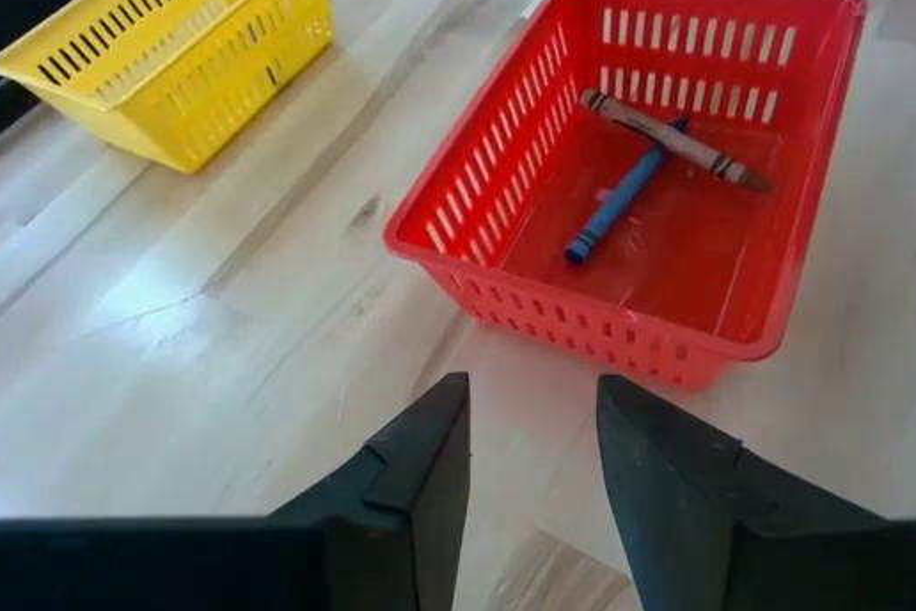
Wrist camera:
Test item: indicate whether the blue crayon is located left or right of the gripper.
=> Right.
Test item: indicate whether the red basket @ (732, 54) is located left or right of the gripper.
=> Right.
From the tips of the fingers, how far forward along the approach axis is the red basket, in mm?
=> 146 mm.
What's the approach-axis offset to the blue crayon from the fingertips, in mm?
=> 135 mm.
To get the blue crayon straight ahead of the gripper, up or down in its camera view?
=> Up.
I'm the arm. In my wrist camera, how far is the red basket above or below where I'm pointing, in mm?
=> Up 69 mm.
